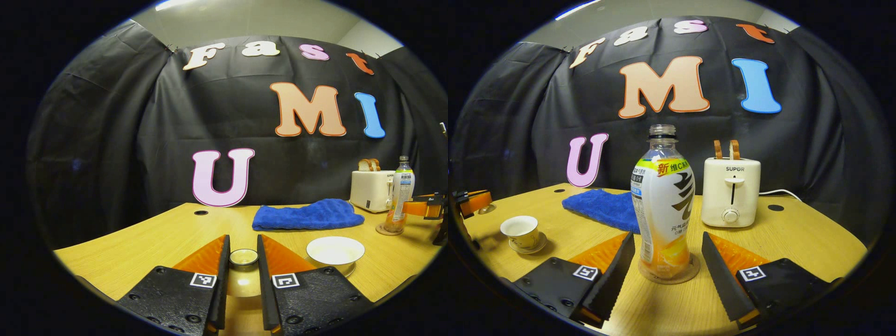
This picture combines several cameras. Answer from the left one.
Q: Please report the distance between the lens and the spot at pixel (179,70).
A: 768 mm.
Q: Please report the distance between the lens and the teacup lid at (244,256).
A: 107 mm.
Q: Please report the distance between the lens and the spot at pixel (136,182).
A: 622 mm.
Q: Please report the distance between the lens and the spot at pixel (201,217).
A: 509 mm.
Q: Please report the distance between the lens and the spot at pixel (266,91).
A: 678 mm.
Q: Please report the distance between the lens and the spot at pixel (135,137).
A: 631 mm.
